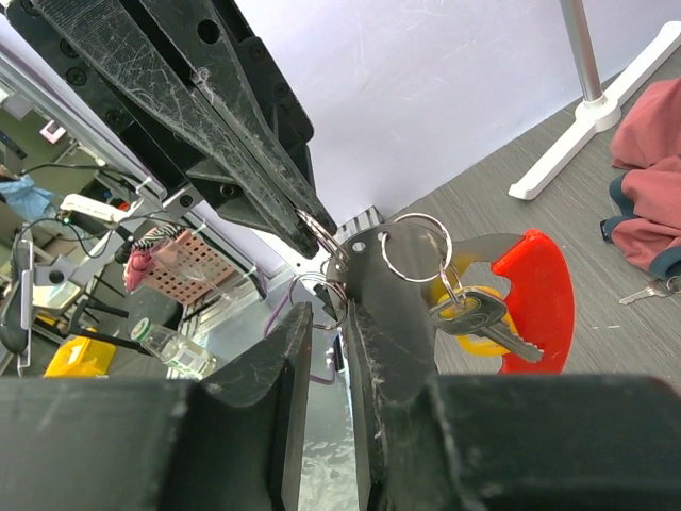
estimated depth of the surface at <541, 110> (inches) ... 30.2
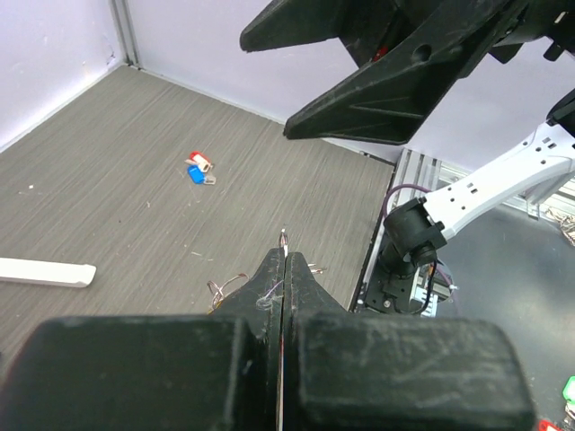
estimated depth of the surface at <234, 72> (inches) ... 32.1
